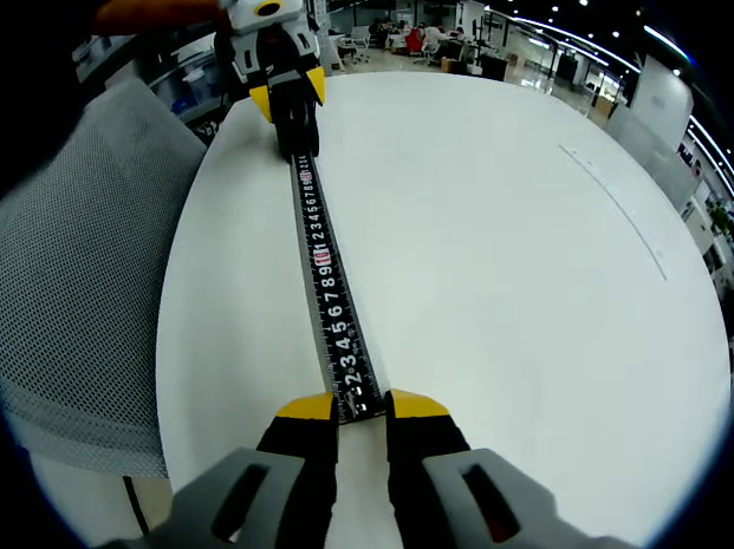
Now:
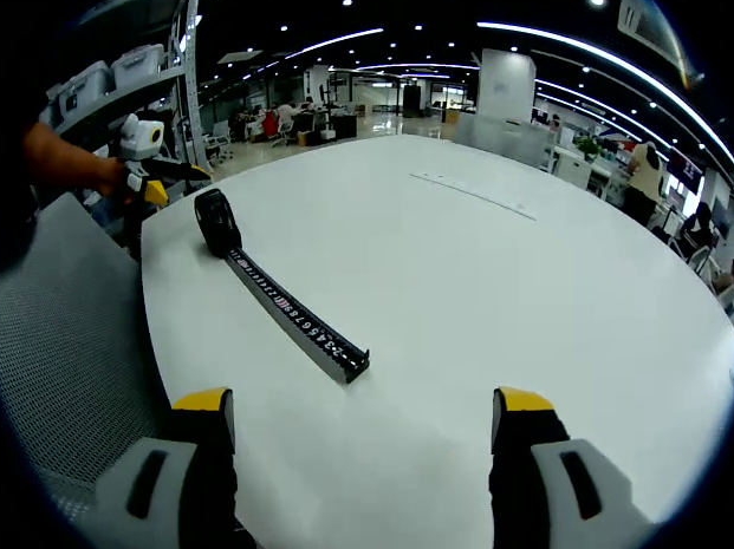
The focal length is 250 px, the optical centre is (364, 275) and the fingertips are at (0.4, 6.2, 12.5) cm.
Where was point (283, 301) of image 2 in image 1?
[324, 255]
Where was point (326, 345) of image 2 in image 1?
[339, 342]
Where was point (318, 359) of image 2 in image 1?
[320, 355]
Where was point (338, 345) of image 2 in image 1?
[353, 352]
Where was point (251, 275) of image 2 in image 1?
[305, 198]
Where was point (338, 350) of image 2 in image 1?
[350, 359]
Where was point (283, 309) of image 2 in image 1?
[315, 267]
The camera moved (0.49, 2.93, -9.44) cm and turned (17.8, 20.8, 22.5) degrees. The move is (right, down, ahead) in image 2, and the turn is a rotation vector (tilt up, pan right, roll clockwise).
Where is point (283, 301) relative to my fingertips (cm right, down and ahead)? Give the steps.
In image 1: (324, 255)
Lens distortion: small
Without the rotation = (324, 255) rotated by (-17.8, -20.8, -22.5) degrees = (230, 376)
Shift in y = 376 − 301 = 75 px
Pixels from centre = 376 − 275 = 101 px
Depth = (focal length × move down − pixels from centre × move ahead) ÷ shift = (250 × 2.93 − 101 × (-9.44)) ÷ 75 = (732.5 − (-953.44)) ÷ 75 = 1685.94 ÷ 75 = 22.5 cm
Right of the camera ≈ -7.6 cm
Down from the camera ≈ 2.4 cm
Offset = (right, down, depth) − fingertips = (-7.6, 2.4, 22.5) − (0.4, 6.2, 12.5) = (-8.0, -3.8, 10.0) cm
If I closed now, would that point be between the fingertips? no
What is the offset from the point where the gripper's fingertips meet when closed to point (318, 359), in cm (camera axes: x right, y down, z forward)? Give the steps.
In image 1: (320, 355)
Lens distortion: small
Without the rotation = (320, 355) rotated by (-17.8, -20.8, -22.5) degrees = (265, 508)
Shift in y = 508 − 359 = 149 px
Pixels from centre = 508 − 275 = 233 px
Depth = (focal length × move down − pixels from centre × move ahead) ÷ shift = (250 × 2.93 − 233 × (-9.44)) ÷ 149 = (732.5 − (-2199.52)) ÷ 149 = 2932.02 ÷ 149 = 19.7 cm
Right of the camera ≈ -3.8 cm
Down from the camera ≈ 7.0 cm
Offset = (right, down, depth) − fingertips = (-3.8, 7.0, 19.7) − (0.4, 6.2, 12.5) = (-4.2, 0.8, 7.2) cm
If I closed now, would that point be between the fingertips? no
